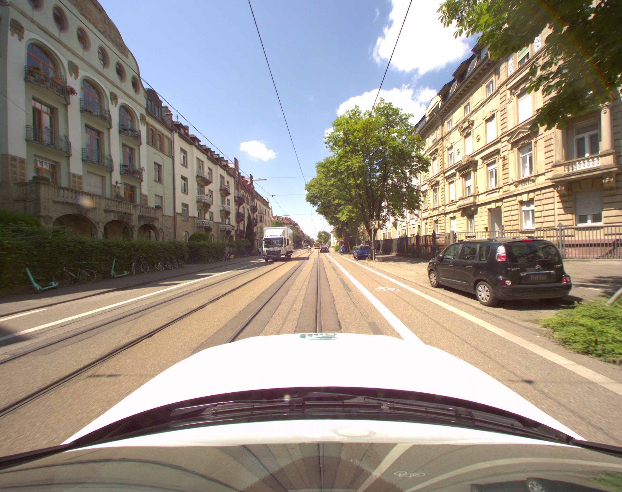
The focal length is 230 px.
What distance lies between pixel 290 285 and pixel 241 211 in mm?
47444

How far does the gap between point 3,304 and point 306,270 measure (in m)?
11.5

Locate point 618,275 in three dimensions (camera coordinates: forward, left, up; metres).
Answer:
(7.46, -10.07, -0.96)

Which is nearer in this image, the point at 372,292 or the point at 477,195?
the point at 372,292

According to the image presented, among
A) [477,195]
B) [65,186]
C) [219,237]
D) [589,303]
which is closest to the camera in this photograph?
[589,303]

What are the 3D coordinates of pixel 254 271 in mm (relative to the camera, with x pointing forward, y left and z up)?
(14586, 3509, -1557)

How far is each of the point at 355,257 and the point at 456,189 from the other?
12811 millimetres

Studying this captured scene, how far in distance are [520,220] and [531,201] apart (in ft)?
4.68

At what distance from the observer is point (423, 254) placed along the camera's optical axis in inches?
788

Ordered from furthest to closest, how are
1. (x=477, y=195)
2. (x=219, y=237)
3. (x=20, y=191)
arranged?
(x=219, y=237)
(x=477, y=195)
(x=20, y=191)

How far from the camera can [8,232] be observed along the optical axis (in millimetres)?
8877

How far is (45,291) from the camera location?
9.41 meters

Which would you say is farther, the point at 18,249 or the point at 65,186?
the point at 65,186

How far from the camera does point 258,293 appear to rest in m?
7.63

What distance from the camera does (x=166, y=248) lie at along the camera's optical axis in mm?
17159

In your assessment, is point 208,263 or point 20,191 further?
point 208,263

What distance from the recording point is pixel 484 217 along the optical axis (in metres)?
20.4

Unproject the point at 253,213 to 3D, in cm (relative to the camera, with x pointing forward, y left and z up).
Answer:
(6283, 1528, 851)

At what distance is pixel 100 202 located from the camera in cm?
1653

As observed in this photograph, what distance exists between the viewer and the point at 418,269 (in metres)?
13.0

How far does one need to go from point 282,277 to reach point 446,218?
23316 mm

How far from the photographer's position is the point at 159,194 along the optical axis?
25668 millimetres

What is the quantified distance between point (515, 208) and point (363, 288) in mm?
16639
